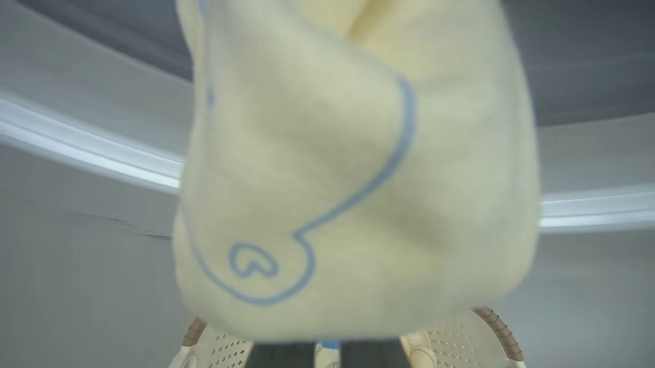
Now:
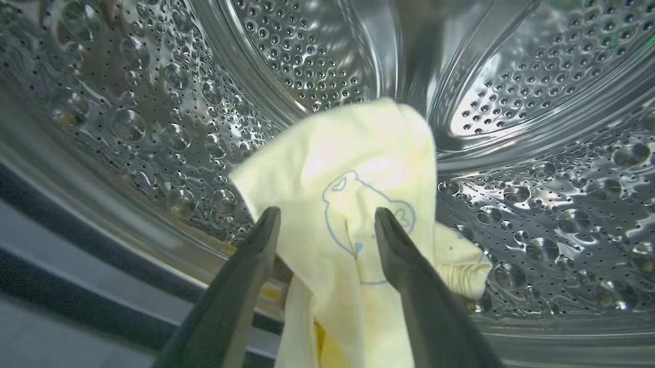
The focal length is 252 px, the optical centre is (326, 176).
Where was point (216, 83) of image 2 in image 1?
out of view
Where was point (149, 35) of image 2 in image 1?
out of view
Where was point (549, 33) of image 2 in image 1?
out of view
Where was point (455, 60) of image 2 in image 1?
out of view
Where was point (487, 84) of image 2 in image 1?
out of view
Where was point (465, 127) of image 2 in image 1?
out of view
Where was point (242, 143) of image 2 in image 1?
out of view
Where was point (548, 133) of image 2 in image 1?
out of view
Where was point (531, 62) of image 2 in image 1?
out of view
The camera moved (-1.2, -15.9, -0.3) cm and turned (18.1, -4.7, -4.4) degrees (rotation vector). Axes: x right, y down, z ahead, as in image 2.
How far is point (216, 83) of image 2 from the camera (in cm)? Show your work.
Same point in image 1: out of view, so can't triangulate
Depth ≈ 28.6 cm
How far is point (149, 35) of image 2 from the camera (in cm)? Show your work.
Same point in image 1: out of view, so can't triangulate
Depth ≈ 21.6 cm
